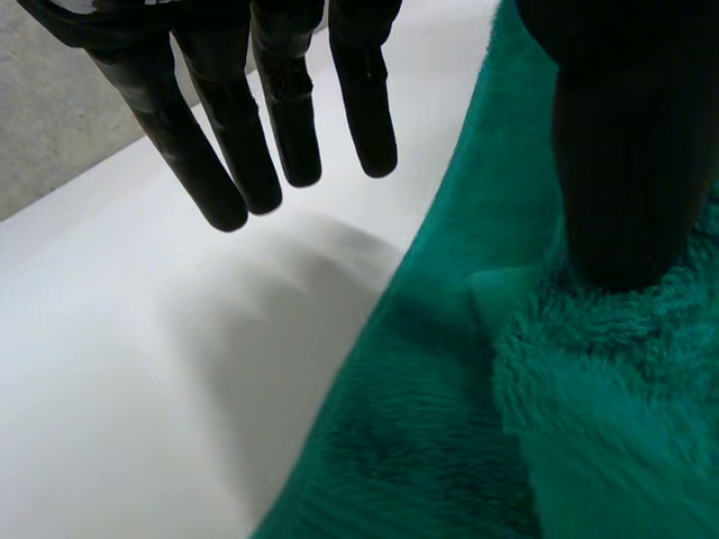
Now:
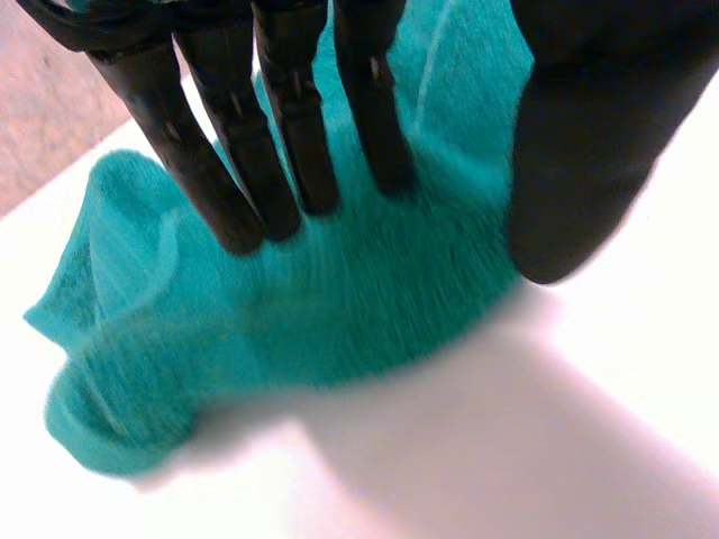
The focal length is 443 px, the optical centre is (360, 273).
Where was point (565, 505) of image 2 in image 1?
out of view
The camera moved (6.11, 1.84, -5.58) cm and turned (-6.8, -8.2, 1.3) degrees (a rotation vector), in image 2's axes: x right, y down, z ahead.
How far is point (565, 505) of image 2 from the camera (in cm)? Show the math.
Same point in image 1: out of view, so can't triangulate
Depth ≈ 14.4 cm
